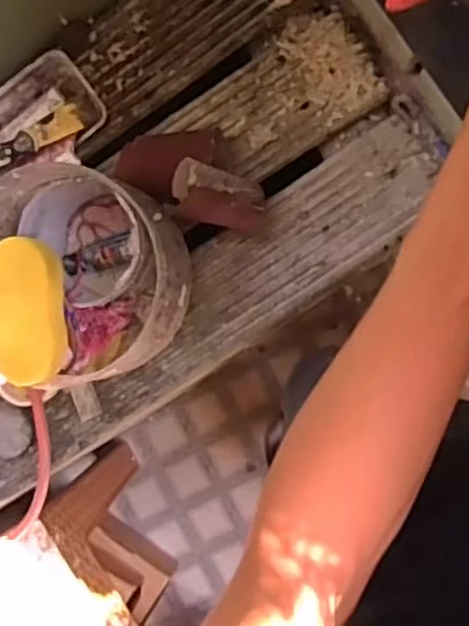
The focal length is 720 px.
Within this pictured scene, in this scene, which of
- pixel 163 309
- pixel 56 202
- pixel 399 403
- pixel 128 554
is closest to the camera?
pixel 399 403

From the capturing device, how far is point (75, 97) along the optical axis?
93.4cm

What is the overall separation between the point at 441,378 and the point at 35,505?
0.815 metres

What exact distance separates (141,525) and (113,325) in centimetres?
83.8

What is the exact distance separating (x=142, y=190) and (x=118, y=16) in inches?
10.10

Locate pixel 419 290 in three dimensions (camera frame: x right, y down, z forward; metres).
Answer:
(0.084, -0.010, 0.326)

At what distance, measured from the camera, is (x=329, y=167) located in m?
0.958

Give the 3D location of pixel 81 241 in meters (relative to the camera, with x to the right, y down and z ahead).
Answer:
(-0.204, -0.095, 0.955)

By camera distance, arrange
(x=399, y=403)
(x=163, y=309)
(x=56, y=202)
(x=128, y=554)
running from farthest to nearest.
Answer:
(x=128, y=554), (x=56, y=202), (x=163, y=309), (x=399, y=403)

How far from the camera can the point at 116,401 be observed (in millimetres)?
986

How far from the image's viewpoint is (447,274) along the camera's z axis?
1.056ft

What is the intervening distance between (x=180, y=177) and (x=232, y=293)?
0.185m

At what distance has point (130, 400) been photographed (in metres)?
0.988

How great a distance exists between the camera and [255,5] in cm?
94.1

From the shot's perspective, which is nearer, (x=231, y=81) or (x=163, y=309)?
(x=163, y=309)

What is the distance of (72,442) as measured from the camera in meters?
1.009

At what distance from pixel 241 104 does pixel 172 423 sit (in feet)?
2.648

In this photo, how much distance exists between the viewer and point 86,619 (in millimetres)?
1092

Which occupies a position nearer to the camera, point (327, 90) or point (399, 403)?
point (399, 403)

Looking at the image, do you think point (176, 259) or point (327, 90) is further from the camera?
point (327, 90)

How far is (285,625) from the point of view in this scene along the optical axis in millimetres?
317

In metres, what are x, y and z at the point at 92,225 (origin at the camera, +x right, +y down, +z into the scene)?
(-0.190, -0.117, 0.955)

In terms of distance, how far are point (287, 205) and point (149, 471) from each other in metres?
0.828
